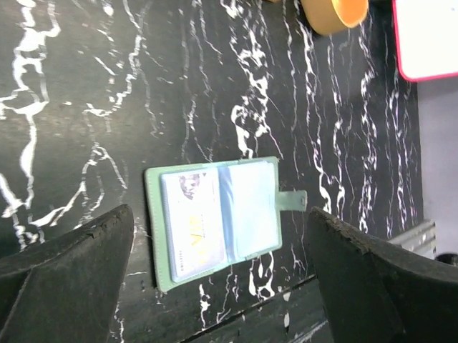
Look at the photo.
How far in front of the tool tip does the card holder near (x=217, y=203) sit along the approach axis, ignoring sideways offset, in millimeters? 84 millimeters.
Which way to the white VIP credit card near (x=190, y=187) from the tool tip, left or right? Left.
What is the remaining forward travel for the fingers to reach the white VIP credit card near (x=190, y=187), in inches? 3.3 inches.
